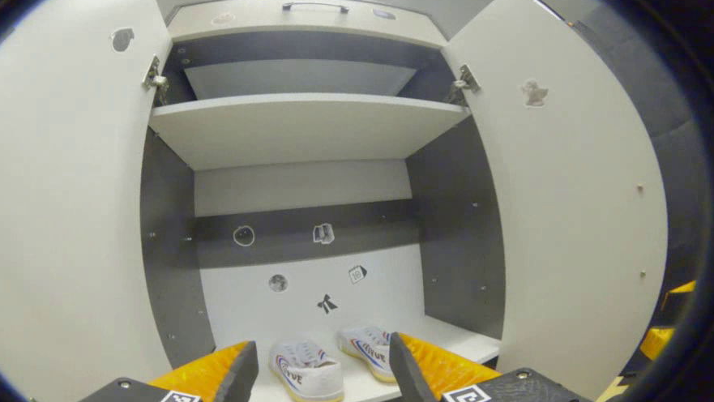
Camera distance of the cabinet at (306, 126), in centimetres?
44.0 cm.
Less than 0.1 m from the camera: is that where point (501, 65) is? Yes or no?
No.
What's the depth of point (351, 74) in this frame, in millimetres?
546 mm.
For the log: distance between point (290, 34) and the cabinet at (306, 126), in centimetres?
21.2 cm.
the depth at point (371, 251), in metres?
0.636 m.
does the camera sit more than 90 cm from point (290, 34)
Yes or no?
No.
